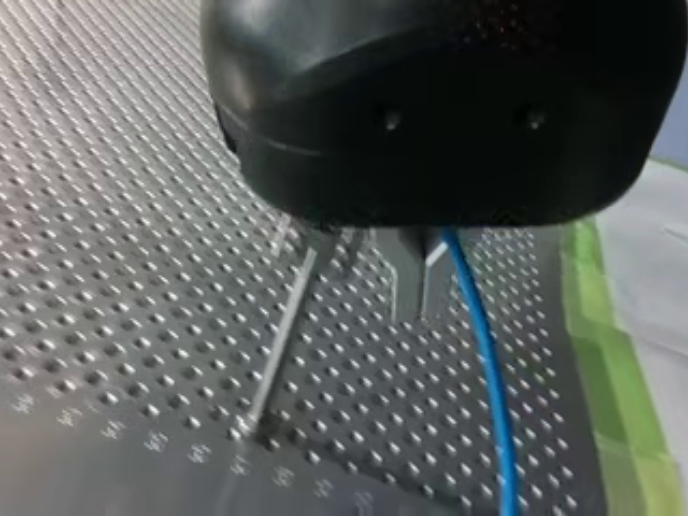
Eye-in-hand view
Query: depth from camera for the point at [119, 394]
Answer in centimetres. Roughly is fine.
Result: 31
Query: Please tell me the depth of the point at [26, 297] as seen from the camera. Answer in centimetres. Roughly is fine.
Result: 35
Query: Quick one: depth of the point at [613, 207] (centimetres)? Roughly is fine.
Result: 67
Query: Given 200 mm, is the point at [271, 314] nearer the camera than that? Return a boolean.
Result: False
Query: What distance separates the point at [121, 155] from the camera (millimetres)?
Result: 477
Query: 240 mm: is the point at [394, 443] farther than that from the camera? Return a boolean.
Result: True
